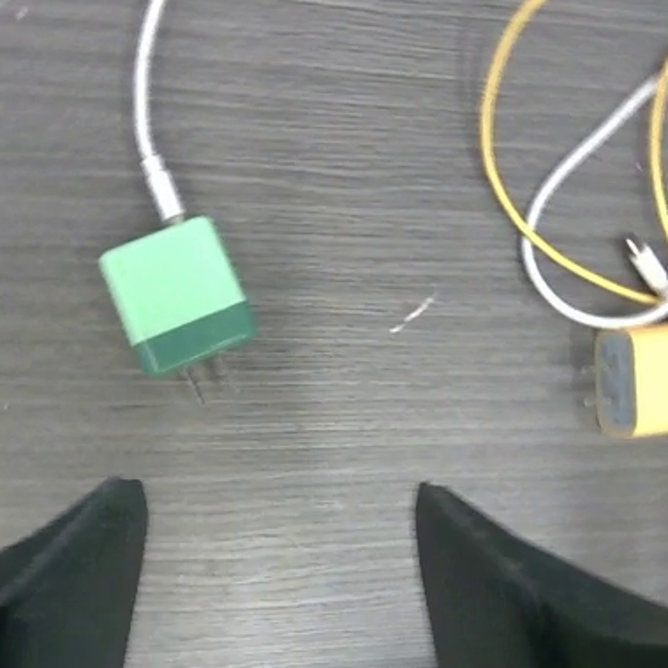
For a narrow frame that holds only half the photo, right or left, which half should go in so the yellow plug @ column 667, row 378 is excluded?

Left

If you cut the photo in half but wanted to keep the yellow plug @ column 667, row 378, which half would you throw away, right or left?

Left

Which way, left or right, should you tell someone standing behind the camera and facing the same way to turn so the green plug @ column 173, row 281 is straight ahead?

Left

